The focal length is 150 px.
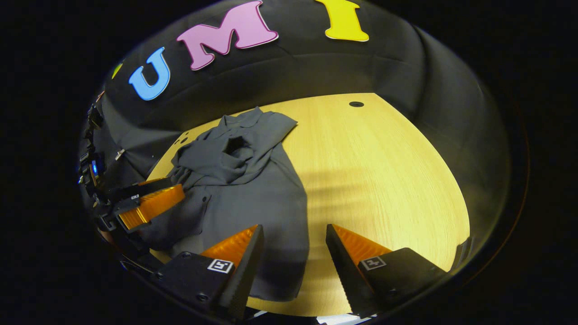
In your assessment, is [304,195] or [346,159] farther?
[346,159]

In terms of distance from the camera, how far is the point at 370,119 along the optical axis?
370mm

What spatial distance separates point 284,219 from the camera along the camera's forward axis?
223mm

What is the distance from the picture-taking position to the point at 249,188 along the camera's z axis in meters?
0.30

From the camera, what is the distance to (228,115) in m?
0.65

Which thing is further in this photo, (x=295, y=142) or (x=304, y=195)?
(x=295, y=142)

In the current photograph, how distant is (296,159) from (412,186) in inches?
10.07

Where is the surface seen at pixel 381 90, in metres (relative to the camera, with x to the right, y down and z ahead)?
(0.413, -0.387, 0.469)

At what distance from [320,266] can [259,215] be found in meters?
0.14

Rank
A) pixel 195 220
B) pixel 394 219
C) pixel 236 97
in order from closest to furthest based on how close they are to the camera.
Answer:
pixel 394 219 < pixel 195 220 < pixel 236 97

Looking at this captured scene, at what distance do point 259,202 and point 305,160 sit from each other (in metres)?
0.14

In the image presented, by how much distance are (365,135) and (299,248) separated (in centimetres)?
32.1

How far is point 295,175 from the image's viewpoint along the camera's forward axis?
0.925ft

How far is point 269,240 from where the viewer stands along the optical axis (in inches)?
7.86

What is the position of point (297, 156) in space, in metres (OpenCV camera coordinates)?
(0.017, -0.026, 0.332)

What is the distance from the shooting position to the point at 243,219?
239 millimetres

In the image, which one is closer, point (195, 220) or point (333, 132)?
point (195, 220)

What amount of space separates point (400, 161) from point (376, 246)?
0.25 meters

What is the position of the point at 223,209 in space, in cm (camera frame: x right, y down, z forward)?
(-13.6, 10.0, 26.5)

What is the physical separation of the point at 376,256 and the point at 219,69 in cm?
67.9

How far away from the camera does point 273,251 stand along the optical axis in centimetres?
18.4

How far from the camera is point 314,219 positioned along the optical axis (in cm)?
21.5

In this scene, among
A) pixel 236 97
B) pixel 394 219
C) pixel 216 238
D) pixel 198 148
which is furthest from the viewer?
pixel 236 97
